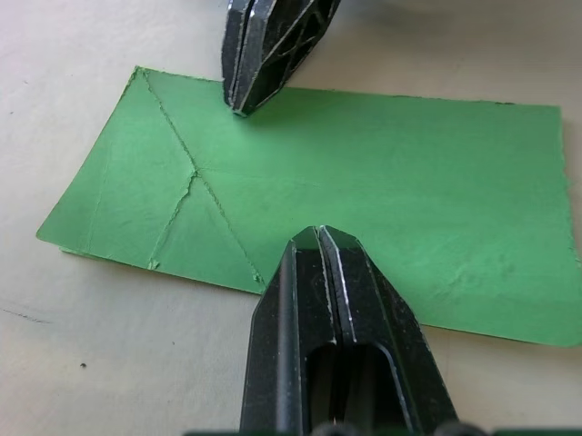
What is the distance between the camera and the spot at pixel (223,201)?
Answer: 4 in.
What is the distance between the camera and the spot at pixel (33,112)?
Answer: 5 in.
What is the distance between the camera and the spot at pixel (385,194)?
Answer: 4 in.
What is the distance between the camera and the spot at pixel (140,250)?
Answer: 4 in.
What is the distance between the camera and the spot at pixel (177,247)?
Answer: 4 in.
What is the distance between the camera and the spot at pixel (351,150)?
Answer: 4 in.
